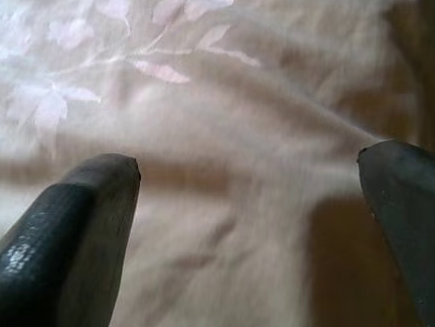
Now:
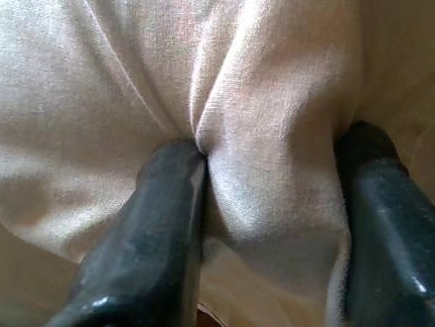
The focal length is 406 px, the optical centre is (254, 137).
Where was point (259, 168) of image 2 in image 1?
out of view
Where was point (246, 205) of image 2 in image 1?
out of view
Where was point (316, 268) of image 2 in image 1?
out of view
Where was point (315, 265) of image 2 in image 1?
out of view
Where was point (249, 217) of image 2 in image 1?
out of view
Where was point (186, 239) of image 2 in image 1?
on the gripper
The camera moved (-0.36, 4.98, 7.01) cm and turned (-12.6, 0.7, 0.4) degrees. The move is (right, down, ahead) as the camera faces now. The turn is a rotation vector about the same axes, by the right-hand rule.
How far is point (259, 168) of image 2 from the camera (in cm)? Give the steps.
In image 1: out of view, so can't triangulate
Depth ≈ 7.3 cm
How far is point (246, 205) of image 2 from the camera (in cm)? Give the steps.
In image 1: out of view, so can't triangulate
Depth ≈ 7.5 cm
